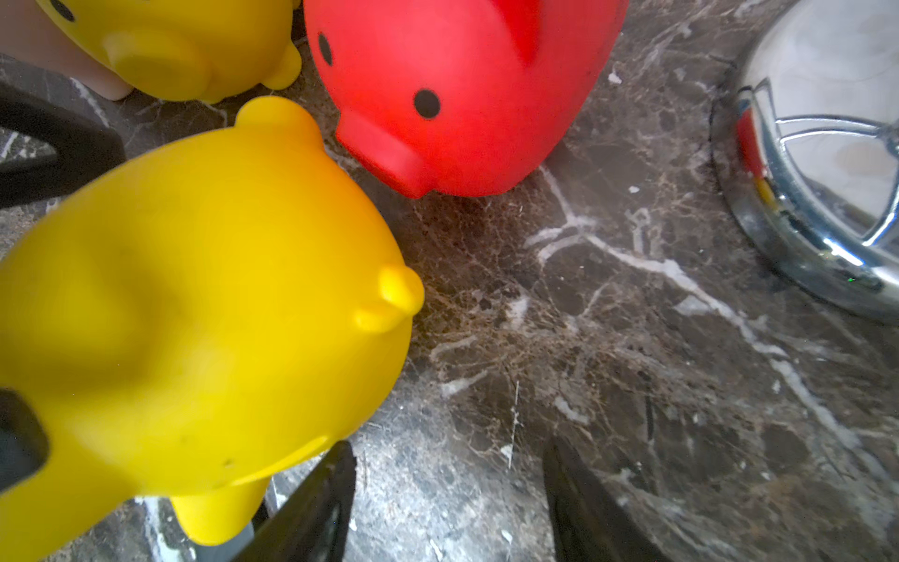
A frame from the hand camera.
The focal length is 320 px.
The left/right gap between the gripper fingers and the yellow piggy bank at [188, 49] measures 0.114m left.
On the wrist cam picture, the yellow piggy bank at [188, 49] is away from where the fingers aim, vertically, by 0.110m up.
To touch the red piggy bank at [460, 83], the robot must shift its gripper 0.002m right, 0.094m up and 0.033m forward.
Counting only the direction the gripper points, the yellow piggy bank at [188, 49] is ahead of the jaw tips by 0.100m.
